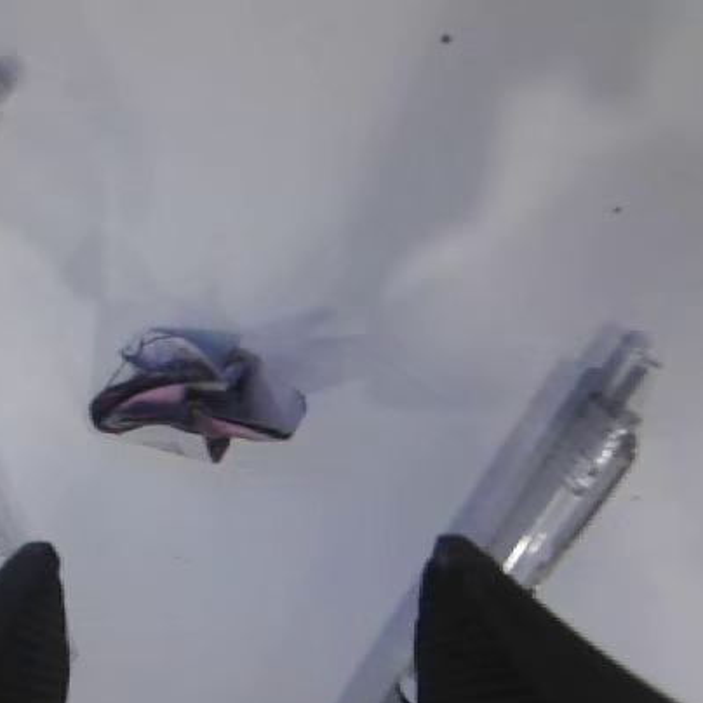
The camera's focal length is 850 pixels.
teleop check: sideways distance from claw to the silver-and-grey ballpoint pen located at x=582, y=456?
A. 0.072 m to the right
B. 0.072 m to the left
A
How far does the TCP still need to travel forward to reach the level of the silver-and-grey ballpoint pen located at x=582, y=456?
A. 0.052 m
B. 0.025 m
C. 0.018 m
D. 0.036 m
A
